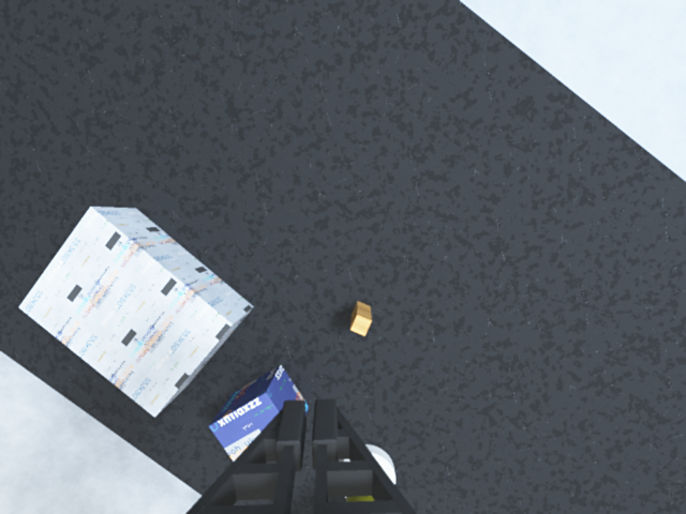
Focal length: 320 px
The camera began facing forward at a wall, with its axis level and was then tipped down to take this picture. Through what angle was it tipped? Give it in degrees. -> 82
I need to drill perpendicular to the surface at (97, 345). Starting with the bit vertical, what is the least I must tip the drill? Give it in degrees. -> 0
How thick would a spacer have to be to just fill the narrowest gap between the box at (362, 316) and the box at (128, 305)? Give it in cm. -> 14.8
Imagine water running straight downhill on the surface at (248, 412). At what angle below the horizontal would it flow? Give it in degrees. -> 0
